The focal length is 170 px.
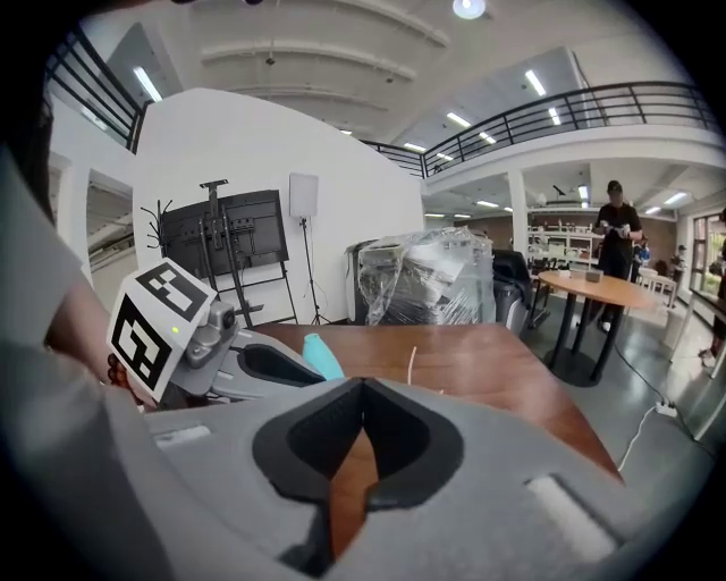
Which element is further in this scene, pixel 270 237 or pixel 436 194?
pixel 436 194

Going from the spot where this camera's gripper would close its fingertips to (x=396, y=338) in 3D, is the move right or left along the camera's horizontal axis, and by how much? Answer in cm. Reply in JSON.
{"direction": "right", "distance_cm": 10.3}

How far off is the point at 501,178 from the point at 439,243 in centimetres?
387.7

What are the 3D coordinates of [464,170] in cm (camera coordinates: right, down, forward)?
(217.9, -265.5, 298.8)

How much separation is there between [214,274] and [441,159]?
506.5 centimetres

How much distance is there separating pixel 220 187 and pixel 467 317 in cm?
210.2

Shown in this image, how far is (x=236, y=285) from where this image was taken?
3.949ft

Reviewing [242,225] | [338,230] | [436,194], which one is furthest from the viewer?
[436,194]

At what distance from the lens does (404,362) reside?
1.310 ft

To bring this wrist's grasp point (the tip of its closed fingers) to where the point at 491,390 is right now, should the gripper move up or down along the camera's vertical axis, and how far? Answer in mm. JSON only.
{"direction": "down", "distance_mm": 141}

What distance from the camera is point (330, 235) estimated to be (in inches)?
69.30

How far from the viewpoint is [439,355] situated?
402 millimetres

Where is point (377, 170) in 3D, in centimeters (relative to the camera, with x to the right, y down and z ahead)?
(15.7, -158.0, 196.4)

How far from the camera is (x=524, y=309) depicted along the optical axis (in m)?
1.078

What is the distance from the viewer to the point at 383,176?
2.036 metres

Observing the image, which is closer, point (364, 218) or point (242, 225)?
point (242, 225)

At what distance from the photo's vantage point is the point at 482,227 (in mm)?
4726

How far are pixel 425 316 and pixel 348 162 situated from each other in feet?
6.549

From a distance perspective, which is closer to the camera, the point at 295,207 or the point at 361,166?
the point at 295,207

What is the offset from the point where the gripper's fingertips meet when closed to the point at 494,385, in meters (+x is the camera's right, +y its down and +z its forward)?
(0.268, 0.137, 0.167)

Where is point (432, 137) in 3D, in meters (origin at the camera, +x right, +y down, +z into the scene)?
(1.938, -4.415, 3.742)

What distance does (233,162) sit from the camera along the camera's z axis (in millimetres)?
1127

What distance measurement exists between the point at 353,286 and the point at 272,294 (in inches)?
31.50

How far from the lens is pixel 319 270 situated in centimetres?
175.9

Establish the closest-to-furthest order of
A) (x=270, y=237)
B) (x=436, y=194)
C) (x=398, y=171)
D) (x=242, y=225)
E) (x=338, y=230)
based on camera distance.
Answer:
(x=242, y=225)
(x=270, y=237)
(x=338, y=230)
(x=398, y=171)
(x=436, y=194)

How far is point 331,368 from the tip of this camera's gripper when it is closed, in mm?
194

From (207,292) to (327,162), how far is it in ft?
6.831
